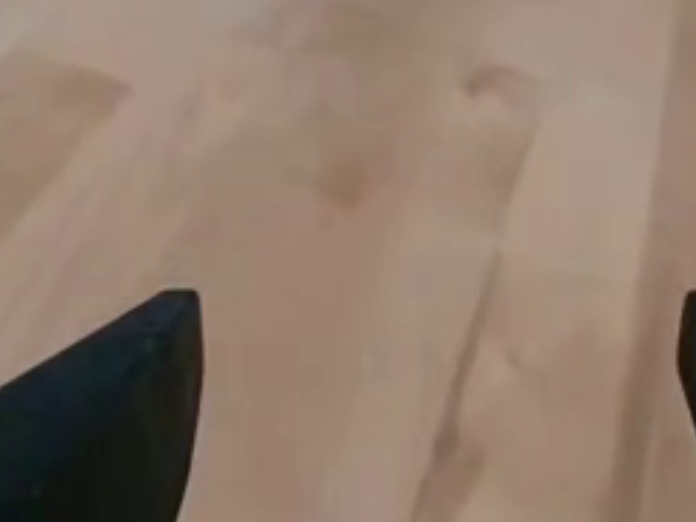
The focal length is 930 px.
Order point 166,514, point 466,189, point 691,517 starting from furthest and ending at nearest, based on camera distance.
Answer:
1. point 466,189
2. point 691,517
3. point 166,514

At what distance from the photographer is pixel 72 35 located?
0.34 m

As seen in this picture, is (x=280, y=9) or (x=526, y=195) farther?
(x=280, y=9)

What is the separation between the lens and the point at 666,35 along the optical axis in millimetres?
396

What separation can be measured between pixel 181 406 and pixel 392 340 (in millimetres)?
173

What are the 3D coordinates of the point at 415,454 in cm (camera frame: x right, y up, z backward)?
(1.8, -5.0, -24.7)

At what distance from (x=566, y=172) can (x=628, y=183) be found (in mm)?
23

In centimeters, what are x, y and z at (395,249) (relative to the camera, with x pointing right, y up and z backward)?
(1.5, 0.4, -29.3)

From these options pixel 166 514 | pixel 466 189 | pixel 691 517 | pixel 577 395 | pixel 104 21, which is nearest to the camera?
pixel 166 514

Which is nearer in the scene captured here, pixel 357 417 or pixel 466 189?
pixel 357 417

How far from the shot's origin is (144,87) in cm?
32.8

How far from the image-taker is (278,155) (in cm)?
31.5

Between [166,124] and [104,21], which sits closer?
[166,124]

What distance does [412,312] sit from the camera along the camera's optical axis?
0.28m

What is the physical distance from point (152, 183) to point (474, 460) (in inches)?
5.24

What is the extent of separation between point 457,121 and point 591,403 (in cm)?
12.1

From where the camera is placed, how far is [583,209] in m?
0.32

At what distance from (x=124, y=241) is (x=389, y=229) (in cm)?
8.3

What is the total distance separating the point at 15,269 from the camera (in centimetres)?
26.9

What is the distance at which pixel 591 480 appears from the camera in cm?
25.0

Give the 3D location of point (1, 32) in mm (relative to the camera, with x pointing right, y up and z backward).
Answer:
(-129, 85, -338)

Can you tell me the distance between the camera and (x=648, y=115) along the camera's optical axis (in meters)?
0.36

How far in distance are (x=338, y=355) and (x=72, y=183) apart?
0.10 meters
